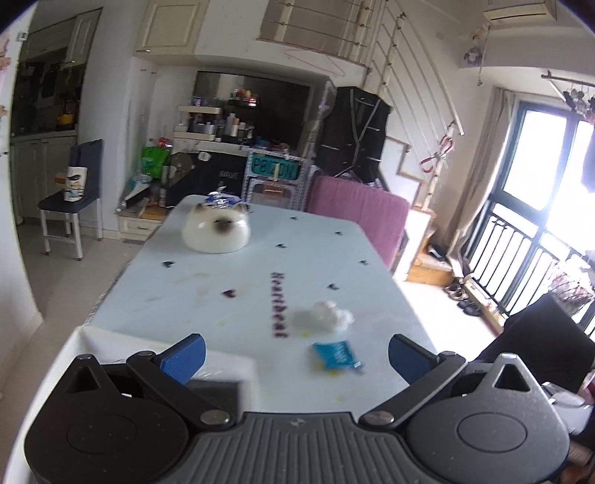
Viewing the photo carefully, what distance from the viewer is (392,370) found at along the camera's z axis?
0.458 metres

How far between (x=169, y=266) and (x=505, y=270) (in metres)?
2.737

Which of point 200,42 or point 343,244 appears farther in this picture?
point 200,42

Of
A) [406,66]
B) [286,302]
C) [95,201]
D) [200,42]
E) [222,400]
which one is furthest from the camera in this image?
[95,201]

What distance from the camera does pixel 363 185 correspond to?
1809mm

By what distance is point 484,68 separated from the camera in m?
1.556

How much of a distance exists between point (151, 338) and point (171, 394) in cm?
39.4

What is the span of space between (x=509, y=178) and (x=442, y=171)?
29.38 inches

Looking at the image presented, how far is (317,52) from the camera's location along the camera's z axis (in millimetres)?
1398

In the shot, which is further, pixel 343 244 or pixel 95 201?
pixel 95 201

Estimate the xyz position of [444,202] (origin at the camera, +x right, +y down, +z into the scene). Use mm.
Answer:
(1538, -703, 2531)

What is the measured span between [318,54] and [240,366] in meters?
1.879

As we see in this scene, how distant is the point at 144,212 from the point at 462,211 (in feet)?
9.778

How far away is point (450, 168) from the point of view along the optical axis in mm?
2349

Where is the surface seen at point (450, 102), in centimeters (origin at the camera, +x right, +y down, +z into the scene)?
(119.7, -130.6, 161.7)

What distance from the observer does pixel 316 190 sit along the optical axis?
181.3 cm

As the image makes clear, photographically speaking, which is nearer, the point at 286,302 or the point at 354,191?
the point at 286,302

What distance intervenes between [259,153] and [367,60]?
1039mm

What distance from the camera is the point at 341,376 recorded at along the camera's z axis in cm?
42.8

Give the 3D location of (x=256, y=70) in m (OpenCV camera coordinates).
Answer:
(-0.304, -1.527, 1.702)

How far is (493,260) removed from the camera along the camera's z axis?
2.248 metres

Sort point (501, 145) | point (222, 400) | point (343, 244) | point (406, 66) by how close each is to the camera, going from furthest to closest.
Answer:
1. point (501, 145)
2. point (406, 66)
3. point (343, 244)
4. point (222, 400)

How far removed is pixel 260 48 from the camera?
4.454ft
